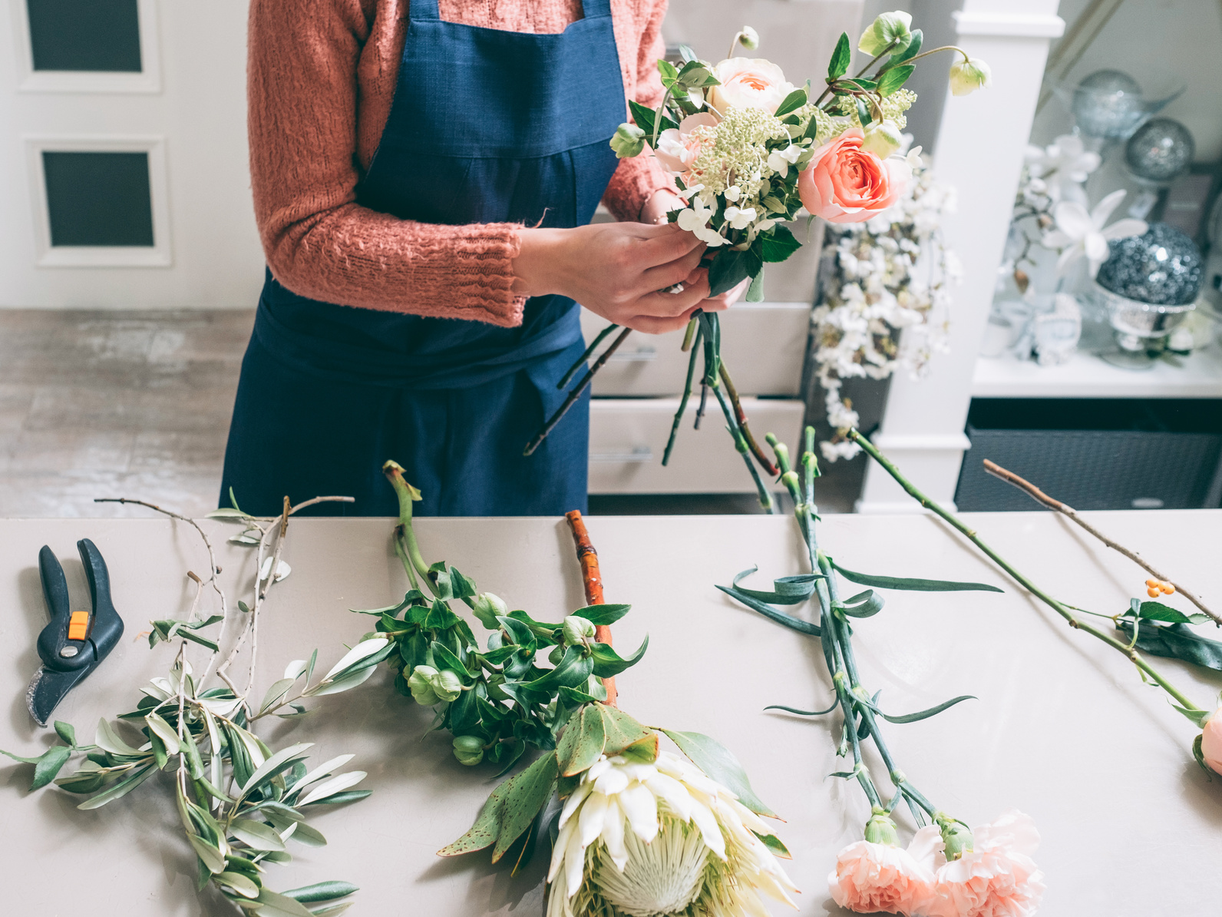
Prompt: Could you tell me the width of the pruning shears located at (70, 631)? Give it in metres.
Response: 0.057 m

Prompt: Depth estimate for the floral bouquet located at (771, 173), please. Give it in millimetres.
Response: 1141 mm

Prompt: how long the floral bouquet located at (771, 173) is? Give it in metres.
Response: 0.447 m

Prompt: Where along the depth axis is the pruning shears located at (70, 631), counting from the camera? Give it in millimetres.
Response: 1139 mm

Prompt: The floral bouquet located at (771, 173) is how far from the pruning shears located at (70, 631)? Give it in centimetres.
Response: 66.2 cm

